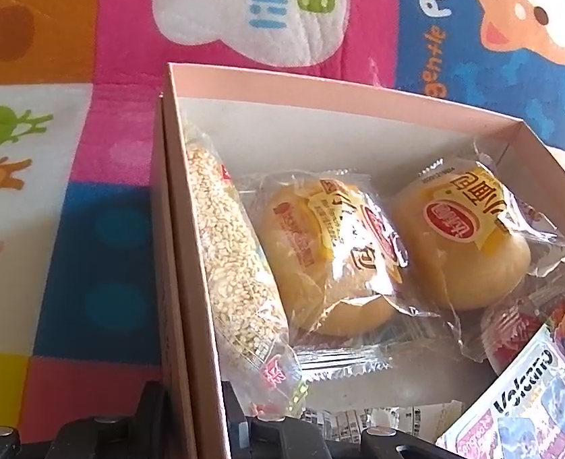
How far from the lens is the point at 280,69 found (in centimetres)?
31.5

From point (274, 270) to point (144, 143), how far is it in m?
0.121

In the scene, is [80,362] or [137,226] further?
[137,226]

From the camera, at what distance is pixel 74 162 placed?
0.238 metres

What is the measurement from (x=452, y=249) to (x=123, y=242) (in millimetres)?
140

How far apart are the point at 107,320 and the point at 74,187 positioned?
3.14 inches

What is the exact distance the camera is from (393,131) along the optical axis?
9.52 inches

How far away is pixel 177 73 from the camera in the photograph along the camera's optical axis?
0.195 meters

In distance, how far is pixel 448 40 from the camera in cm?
33.9

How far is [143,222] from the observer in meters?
0.217

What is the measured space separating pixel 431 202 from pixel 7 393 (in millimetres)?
191

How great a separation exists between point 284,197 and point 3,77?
7.81 inches

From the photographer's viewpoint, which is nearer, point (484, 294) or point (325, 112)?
point (484, 294)

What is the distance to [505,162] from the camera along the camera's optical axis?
264mm

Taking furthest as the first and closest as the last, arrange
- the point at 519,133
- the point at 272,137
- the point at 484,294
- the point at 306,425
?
the point at 519,133, the point at 272,137, the point at 484,294, the point at 306,425

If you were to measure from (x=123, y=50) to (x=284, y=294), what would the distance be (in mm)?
199

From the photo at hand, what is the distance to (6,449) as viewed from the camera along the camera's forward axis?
0.235 feet

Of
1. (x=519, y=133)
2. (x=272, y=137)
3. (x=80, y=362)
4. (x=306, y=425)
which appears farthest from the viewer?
(x=519, y=133)

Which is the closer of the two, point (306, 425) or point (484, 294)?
point (306, 425)

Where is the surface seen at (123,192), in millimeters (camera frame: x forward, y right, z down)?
(228, -74, -18)

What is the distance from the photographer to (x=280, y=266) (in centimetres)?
18.1

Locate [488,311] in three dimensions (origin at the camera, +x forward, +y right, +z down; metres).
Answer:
(0.201, 0.089, 0.033)

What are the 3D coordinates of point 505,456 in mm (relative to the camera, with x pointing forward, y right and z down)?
(139, 75, 69)
